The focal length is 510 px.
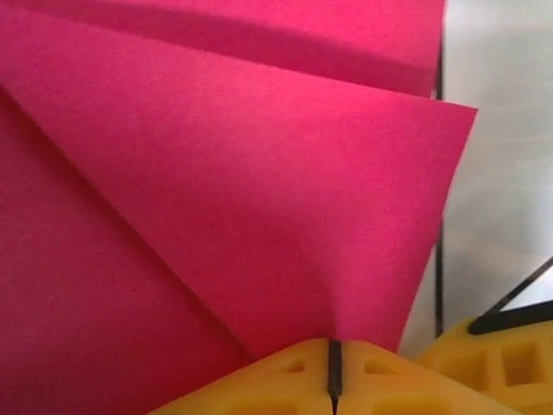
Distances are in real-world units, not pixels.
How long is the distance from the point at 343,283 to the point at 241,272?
0.076 feet

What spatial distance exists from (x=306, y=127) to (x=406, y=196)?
0.097 ft

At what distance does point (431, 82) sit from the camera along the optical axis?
113 millimetres

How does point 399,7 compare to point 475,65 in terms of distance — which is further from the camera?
point 475,65

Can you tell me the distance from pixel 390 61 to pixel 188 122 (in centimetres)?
4.9

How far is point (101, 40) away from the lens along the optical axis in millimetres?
64

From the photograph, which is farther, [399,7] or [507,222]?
[507,222]

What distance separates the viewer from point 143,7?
6.8 centimetres

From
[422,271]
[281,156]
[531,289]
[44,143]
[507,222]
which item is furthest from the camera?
[531,289]

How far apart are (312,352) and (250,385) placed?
0.046ft

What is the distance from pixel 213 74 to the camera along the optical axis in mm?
74

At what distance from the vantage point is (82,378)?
0.074 m

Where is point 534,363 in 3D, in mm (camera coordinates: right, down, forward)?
(54, 33, 104)

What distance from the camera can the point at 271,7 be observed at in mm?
81

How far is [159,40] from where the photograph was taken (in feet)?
0.230

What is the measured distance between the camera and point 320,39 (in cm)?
8.9

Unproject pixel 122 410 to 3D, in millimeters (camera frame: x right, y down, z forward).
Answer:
(-22, 29, 78)
